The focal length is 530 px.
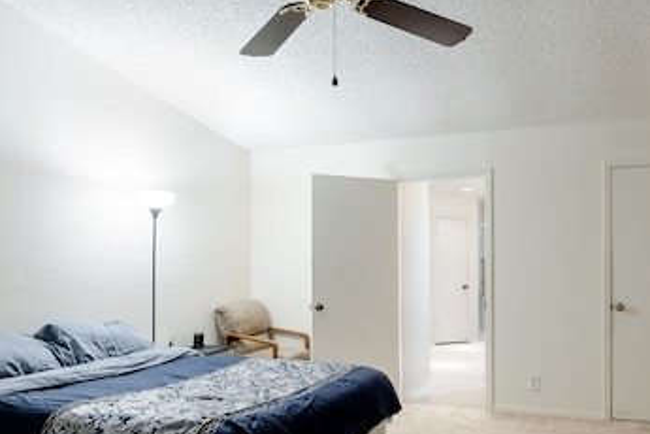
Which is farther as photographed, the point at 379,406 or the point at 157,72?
the point at 157,72

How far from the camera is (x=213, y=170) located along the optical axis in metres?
4.92

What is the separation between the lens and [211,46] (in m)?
3.62

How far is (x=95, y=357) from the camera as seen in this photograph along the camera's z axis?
3.26m

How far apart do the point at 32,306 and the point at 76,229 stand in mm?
570

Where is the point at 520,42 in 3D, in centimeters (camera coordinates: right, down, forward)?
(119, -104, 314)

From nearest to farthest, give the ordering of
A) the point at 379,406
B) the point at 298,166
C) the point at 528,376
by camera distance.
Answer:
the point at 379,406
the point at 528,376
the point at 298,166

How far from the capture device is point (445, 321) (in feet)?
25.5

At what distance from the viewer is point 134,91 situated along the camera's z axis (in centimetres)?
427

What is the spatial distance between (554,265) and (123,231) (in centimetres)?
327

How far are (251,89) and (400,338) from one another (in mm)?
2392

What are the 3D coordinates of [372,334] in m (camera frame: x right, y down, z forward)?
(0.42, 1.02, 4.41)

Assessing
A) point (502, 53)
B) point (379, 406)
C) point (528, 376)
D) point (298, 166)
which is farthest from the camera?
point (298, 166)

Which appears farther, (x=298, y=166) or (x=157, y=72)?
(x=298, y=166)

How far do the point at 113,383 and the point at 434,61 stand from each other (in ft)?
8.67

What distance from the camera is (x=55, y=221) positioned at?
3.63 meters

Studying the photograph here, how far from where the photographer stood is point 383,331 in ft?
14.6

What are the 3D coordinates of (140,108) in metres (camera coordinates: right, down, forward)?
(-1.32, -0.78, 4.29)

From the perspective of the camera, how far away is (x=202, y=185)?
478 centimetres

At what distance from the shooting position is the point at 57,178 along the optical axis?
3.67 m

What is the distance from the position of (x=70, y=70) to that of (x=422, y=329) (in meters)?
3.63

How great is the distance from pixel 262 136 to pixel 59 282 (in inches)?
82.8

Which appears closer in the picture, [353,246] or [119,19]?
[119,19]
